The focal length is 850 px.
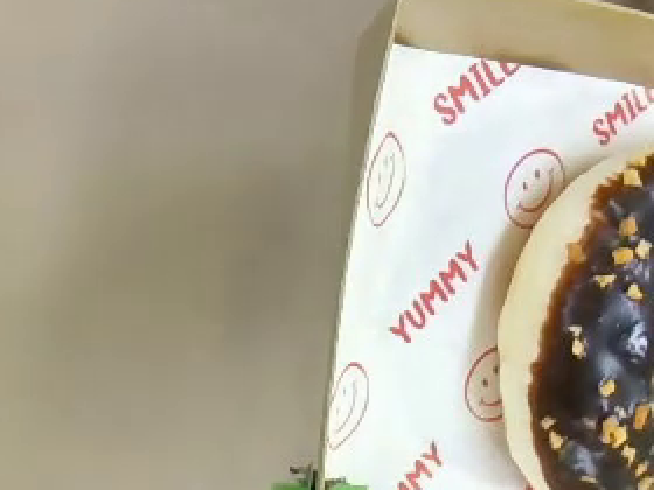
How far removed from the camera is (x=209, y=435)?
425 mm

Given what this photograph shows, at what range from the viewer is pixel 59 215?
39.0 centimetres

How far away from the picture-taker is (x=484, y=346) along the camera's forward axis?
0.177m

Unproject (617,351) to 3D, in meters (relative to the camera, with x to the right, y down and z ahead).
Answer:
(0.056, 0.020, 0.156)

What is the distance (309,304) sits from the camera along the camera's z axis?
1.435ft

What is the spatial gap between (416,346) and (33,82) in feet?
0.920

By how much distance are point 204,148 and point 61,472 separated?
179 mm

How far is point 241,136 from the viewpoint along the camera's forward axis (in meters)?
0.418

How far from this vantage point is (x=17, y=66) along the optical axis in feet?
1.237

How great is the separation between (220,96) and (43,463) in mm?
204

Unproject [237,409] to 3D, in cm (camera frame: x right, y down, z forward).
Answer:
(-4.7, 8.5, 42.9)

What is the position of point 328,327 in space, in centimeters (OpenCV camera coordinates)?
(0.1, 4.3, 44.2)

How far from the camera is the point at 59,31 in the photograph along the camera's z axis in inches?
15.06

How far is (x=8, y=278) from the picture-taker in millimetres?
385

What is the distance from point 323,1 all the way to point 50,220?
177 millimetres

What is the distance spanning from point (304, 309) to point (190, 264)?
2.56 inches

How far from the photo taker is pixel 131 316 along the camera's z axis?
40.6 centimetres

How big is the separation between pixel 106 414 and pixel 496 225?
0.289m
